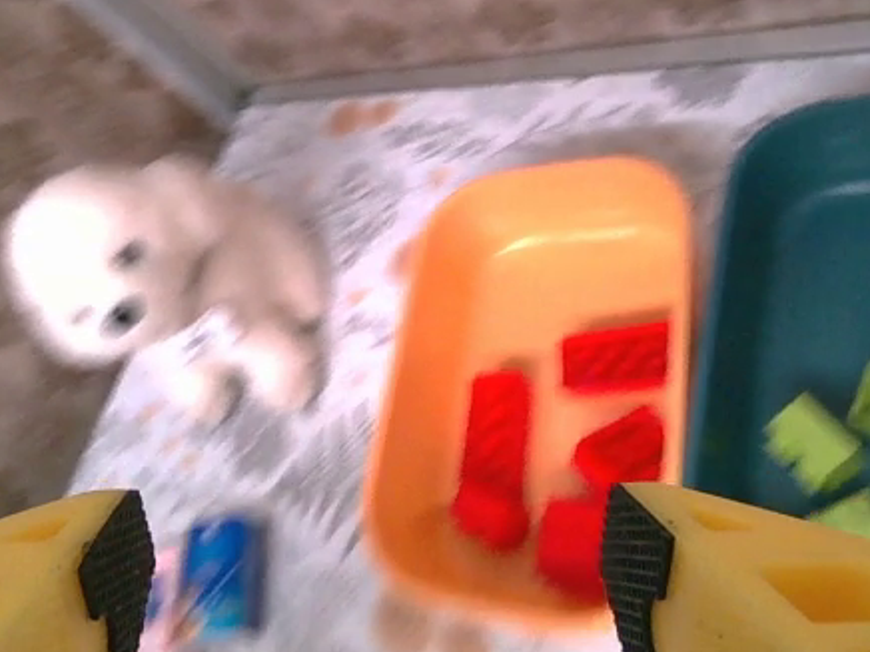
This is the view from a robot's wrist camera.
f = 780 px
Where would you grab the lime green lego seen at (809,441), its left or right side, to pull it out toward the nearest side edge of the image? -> Right.
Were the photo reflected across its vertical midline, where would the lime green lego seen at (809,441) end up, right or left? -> Left.
